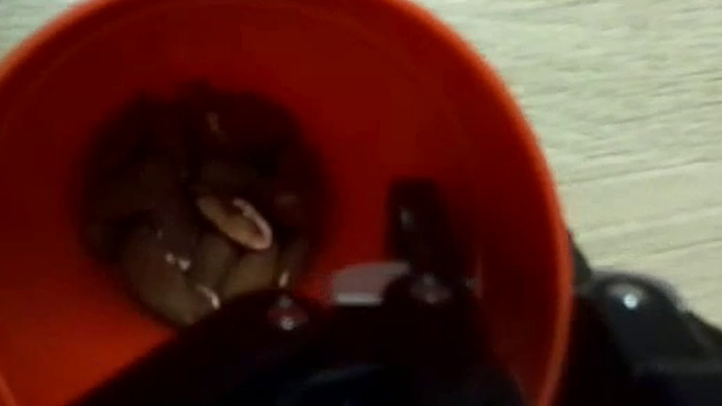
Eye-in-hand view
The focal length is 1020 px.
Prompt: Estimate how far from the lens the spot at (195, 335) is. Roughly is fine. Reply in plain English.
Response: Seen from the camera, the spot at (195, 335) lies at a depth of 116 millimeters.

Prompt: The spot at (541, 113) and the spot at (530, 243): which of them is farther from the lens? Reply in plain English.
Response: In this photo, of the spot at (541, 113) and the spot at (530, 243), the more distant one is the spot at (541, 113).

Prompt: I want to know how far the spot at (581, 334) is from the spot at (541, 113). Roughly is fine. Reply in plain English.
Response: The 3D distance between the spot at (581, 334) and the spot at (541, 113) comes to 142 millimeters.

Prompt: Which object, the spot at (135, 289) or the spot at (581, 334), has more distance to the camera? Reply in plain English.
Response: Of the two, the spot at (135, 289) and the spot at (581, 334), the farther is the spot at (135, 289).

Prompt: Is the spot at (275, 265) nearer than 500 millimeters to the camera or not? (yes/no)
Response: Yes

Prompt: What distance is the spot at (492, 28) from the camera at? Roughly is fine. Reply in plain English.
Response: Measured from the camera, the spot at (492, 28) is 262 millimeters away.

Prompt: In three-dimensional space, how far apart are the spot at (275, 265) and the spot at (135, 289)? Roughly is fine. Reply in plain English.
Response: In the real scene, the spot at (275, 265) and the spot at (135, 289) are separated by 30 millimeters, point to point.

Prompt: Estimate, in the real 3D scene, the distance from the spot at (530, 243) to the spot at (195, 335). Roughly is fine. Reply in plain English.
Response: The spot at (530, 243) and the spot at (195, 335) are 56 millimeters apart.

